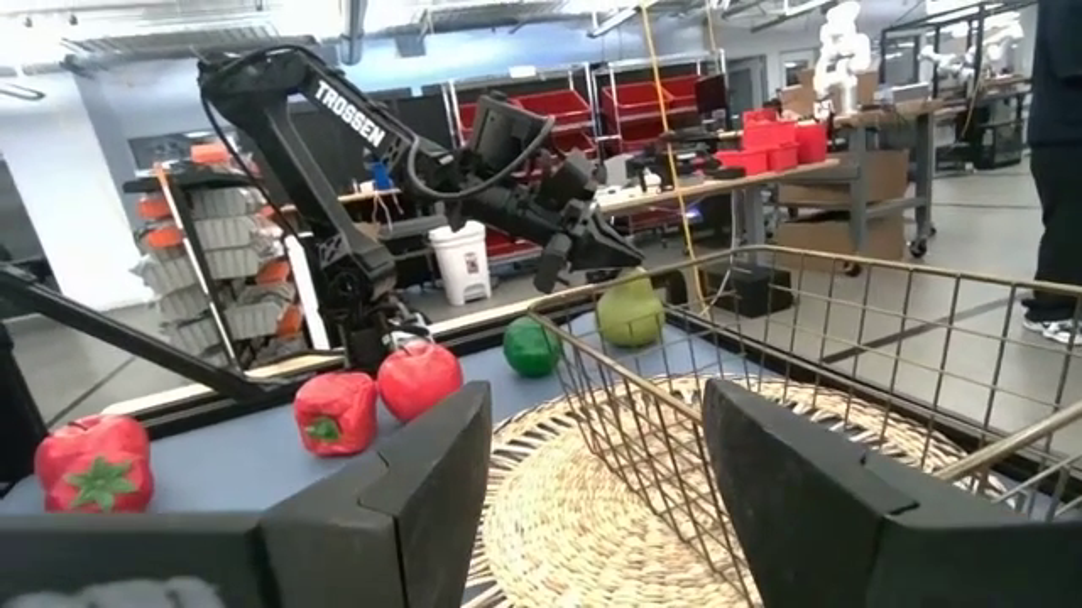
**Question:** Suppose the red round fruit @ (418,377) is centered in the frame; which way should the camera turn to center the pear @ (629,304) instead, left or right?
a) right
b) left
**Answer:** a

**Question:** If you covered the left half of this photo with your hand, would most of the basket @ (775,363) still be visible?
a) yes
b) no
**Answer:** a

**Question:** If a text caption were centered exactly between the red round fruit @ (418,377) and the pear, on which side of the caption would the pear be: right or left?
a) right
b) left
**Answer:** a

